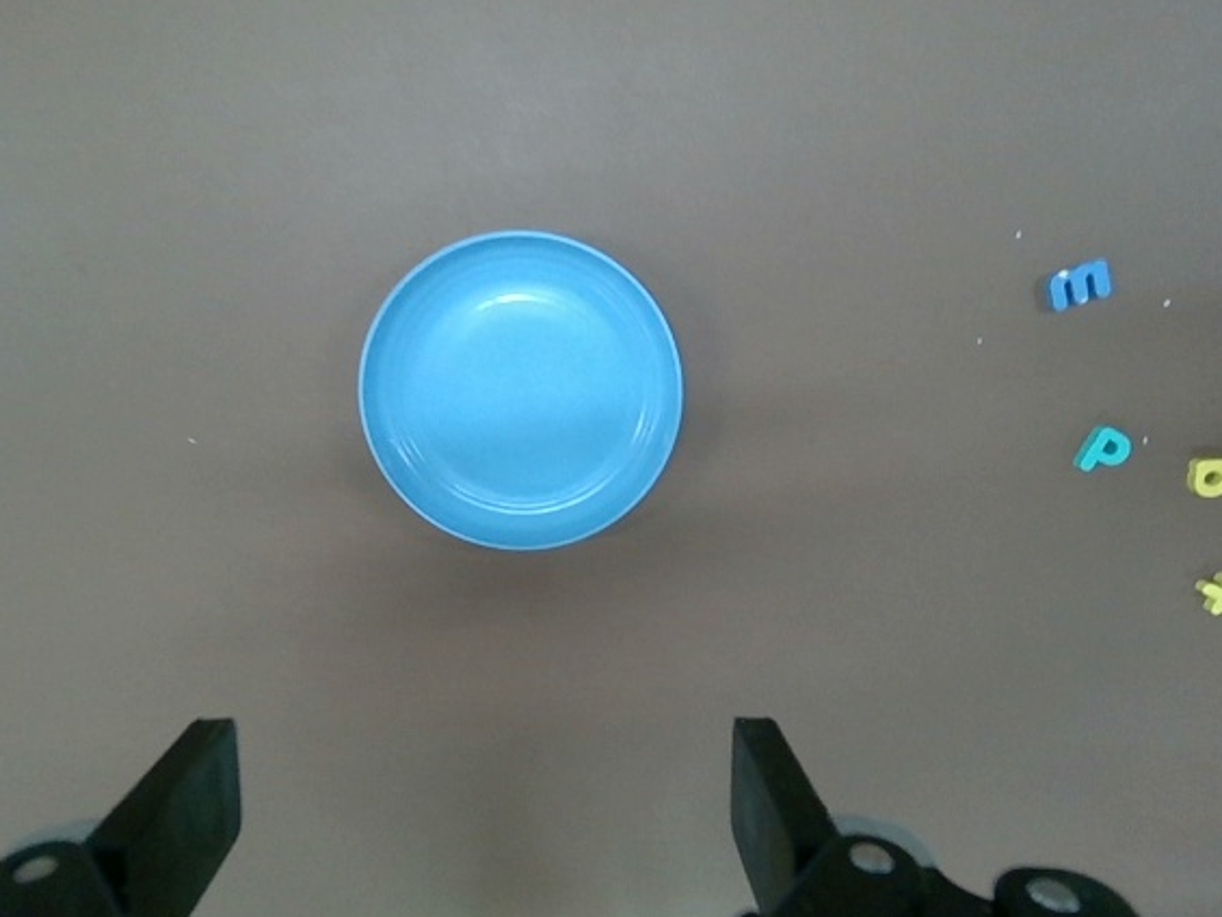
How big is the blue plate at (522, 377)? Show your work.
True span ≈ 19.6 cm
Edge pixels: (360, 390), (682, 390)
Span in the image = 682 - 360 = 322 px
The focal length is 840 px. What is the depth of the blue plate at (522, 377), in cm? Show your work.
Distance from the camera = focal length · true span / span in the image = 840 · 19.6 / 322 = 51.1 cm
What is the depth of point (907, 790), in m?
0.593
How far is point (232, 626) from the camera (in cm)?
56.6
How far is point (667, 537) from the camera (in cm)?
55.4
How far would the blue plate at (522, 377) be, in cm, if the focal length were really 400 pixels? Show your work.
Distance from the camera = focal length · true span / span in the image = 400 · 19.6 / 322 = 24.3 cm
